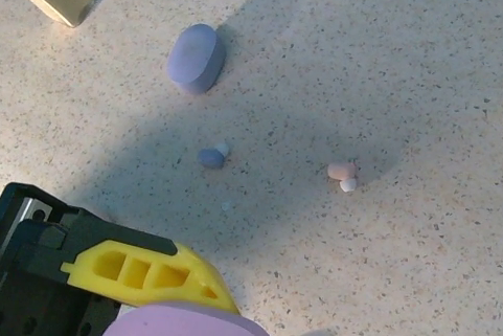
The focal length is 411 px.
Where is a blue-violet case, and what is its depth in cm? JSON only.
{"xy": [194, 58], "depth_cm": 34.8}
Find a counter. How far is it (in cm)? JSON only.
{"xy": [475, 127], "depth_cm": 30.7}
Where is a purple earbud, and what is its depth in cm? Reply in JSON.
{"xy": [211, 158], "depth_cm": 33.8}
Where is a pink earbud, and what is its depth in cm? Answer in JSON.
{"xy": [339, 169], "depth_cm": 30.9}
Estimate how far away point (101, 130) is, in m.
0.386
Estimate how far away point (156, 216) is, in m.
0.351
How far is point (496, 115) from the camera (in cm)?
30.5
